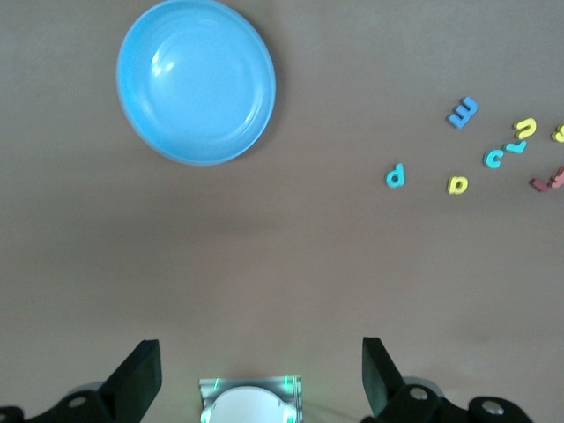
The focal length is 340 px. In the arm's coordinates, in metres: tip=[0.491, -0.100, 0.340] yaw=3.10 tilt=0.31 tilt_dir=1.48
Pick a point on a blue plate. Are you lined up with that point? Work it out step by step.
Blue plate: pixel (196, 81)
Spot straight below the gripper: (280, 164)
Gap right in the image ~ -0.107 m
Gap up in the image ~ 0.113 m
Image right, in the arm's axes = (cos(yaw), sin(yaw)) = (cos(3.10), sin(3.10)) = (-0.999, 0.042)
Image up, in the arm's axes = (-sin(yaw), cos(yaw)) = (-0.042, -0.999)
Move = gap right * image right + gap up * image up = -0.107 * (-0.999, 0.042) + 0.113 * (-0.042, -0.999) = (0.102, -0.117) m
Goal = tip + move = (0.491, -0.100) + (0.102, -0.117) = (0.593, -0.217) m
Length of the move = sqrt(0.102**2 + (-0.117)**2) = 0.155 m
Lined up (within 0.02 m)? 0.155 >= 0.02, so no
